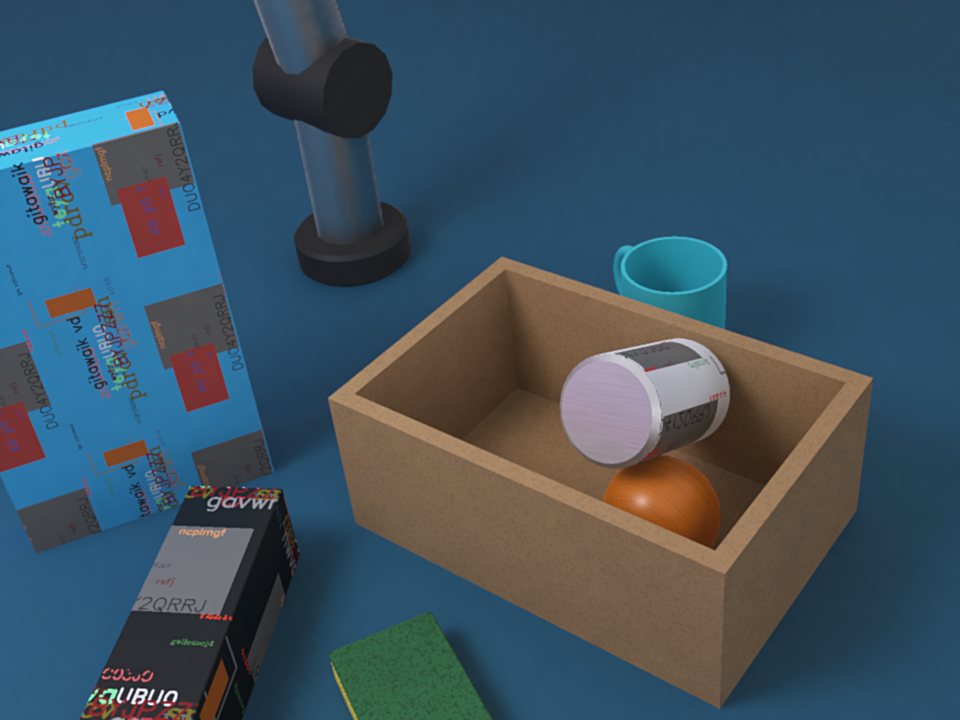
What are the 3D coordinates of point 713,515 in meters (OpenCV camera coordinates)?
(0.152, 0.101, 0.796)

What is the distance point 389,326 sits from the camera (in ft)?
3.600

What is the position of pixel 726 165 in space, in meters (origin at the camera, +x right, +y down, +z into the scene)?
(0.256, -0.202, 1.268)

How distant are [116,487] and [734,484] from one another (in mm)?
455

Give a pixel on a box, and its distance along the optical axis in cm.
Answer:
[113,327], 83.2 cm

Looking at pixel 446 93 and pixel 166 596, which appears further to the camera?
pixel 446 93

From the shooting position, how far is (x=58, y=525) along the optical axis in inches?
35.54

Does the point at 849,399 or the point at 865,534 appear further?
the point at 865,534

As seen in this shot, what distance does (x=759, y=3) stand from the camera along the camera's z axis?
1.594m

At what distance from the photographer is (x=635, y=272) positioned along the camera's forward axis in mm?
1005

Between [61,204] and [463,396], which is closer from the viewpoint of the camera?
[61,204]

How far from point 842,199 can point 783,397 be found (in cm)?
43.2

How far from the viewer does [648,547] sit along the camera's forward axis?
2.300ft

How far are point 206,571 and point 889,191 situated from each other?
77.1 centimetres

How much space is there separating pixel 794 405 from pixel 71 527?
532 millimetres

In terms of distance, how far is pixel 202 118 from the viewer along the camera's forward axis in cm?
148.0

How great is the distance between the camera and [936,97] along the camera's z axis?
134.2cm

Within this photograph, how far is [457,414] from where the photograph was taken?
0.944 metres
